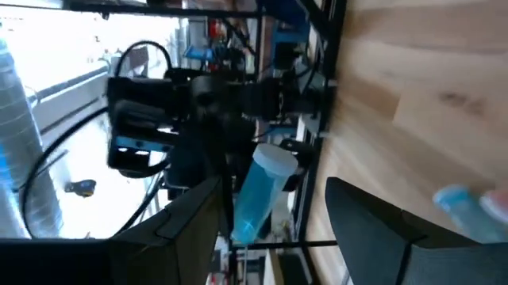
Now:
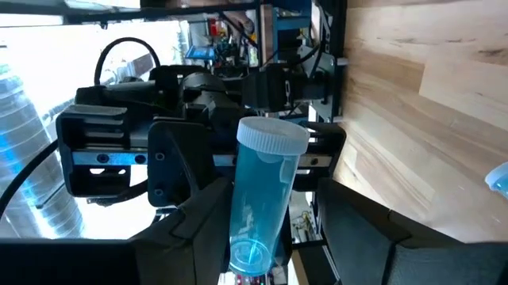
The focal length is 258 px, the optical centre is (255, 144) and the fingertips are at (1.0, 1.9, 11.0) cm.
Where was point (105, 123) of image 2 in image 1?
[145, 118]
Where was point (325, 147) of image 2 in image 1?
[302, 162]
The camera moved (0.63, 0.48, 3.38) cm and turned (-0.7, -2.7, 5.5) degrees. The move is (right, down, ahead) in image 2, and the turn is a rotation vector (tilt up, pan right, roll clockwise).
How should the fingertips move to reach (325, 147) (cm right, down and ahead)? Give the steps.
In image 1: (302, 162)
Lens distortion: small
Corrected for the turn = (302, 162) rotated by (0.7, 2.7, -5.5) degrees = (316, 154)
Parallax in x = 316 - 325 = -9 px, too small to triangulate
Depth by eye ≈ 16.5 cm
Right of the camera = (x - centre x) · depth / focal length = (325 - 255) · 16.5 / 258 = 4.5 cm
Down from the camera = (y - centre y) · depth / focal length = (147 - 144) · 16.5 / 258 = 0.2 cm
From the fingertips = (right, down, depth) - fingertips = (4.5, 0.2, 16.5) - (1.0, 1.9, 11.0) = (3.5, -1.7, 5.5) cm
Between the fingers? no
